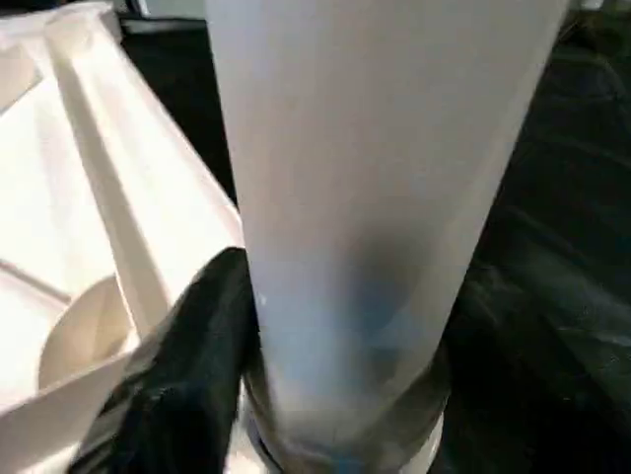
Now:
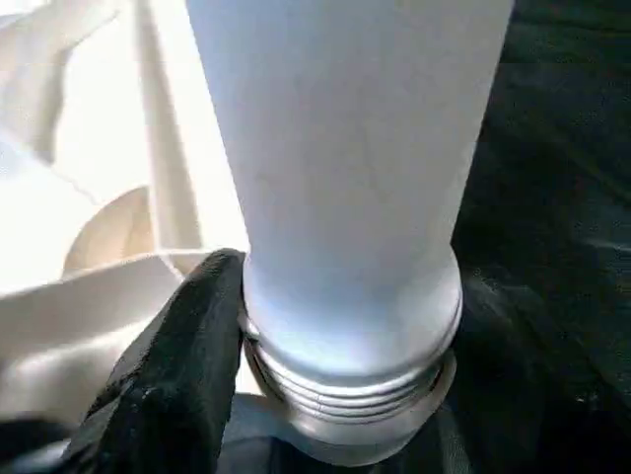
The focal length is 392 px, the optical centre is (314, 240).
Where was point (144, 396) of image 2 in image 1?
on the gripper
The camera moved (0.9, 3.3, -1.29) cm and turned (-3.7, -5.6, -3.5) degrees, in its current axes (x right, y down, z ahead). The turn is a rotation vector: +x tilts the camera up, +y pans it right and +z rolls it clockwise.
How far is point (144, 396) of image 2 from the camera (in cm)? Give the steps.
Same point in image 1: it moves with the camera, so can't triangulate
Estimated depth: about 5.5 cm
